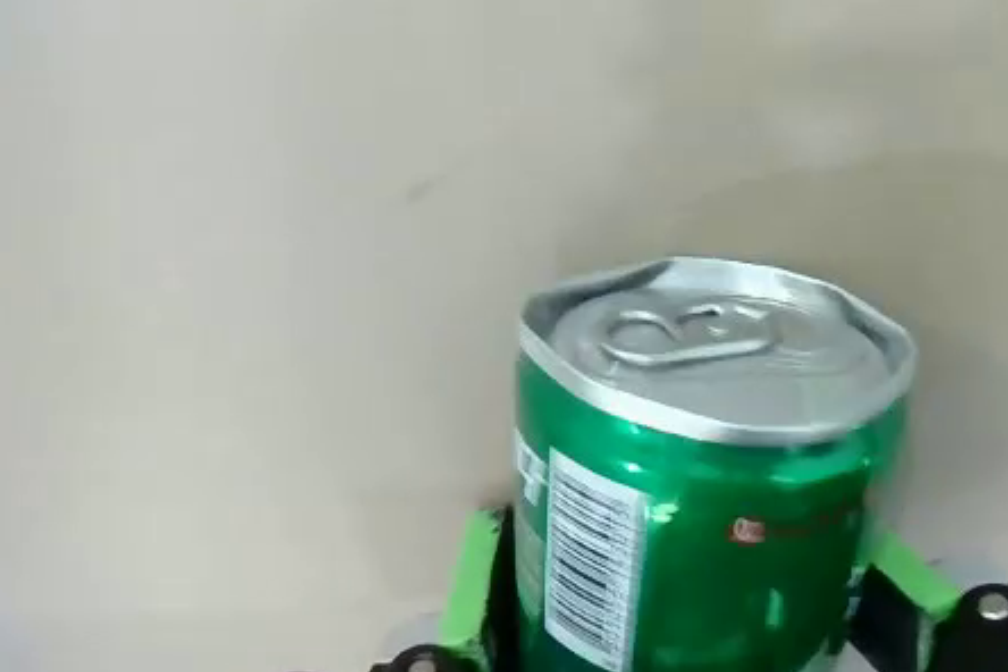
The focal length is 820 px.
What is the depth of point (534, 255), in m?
0.134
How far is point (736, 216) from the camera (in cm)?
12.8
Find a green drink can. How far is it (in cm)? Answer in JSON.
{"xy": [711, 405], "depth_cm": 8.7}
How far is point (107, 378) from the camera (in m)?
0.154
